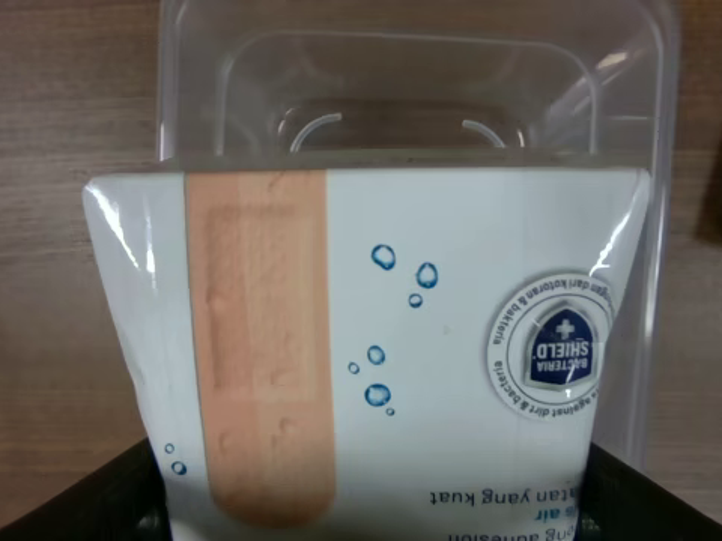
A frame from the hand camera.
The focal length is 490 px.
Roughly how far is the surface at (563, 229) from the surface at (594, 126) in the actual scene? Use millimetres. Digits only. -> 187
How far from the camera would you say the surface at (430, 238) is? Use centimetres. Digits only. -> 6.3
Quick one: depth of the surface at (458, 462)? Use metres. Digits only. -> 0.070
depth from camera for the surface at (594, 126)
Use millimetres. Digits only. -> 219
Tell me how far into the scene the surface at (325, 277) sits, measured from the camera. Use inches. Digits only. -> 2.5
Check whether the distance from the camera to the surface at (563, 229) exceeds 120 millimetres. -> no
